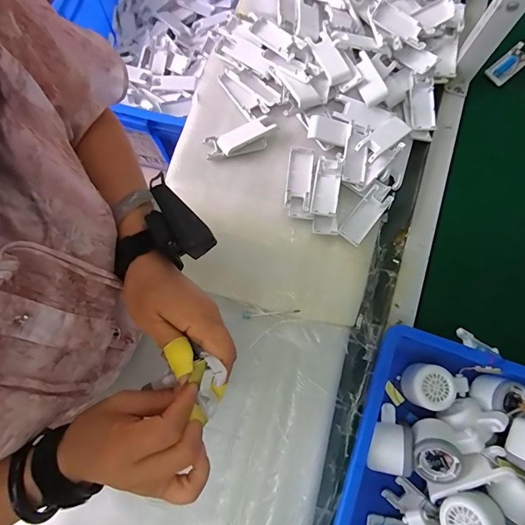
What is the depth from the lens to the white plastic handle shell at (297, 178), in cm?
58.7
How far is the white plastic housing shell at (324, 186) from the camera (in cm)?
57.4
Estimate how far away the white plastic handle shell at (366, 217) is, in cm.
57.6
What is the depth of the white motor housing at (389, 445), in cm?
47.6
